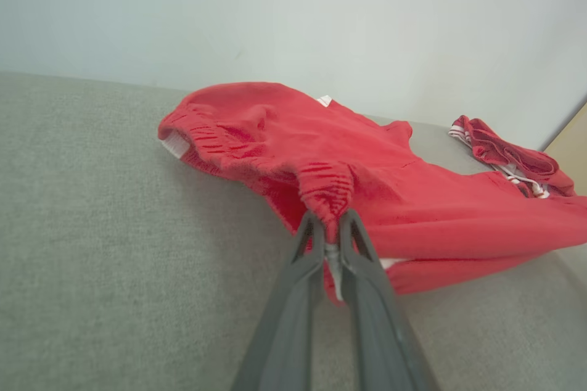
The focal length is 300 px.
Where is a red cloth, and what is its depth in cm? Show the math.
Location: (496, 151)
Edges: (464, 131), (573, 189)
Apparent size = sqrt((573 - 464)^2 + (189 - 131)^2) = 123 px
Physical size ≈ 18.1 cm
Depth = focal length * physical size / apparent size = 300 * 18.1 / 123 = 44.1 cm
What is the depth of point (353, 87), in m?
0.621
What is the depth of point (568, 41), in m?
0.791
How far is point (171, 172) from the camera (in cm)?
19.9
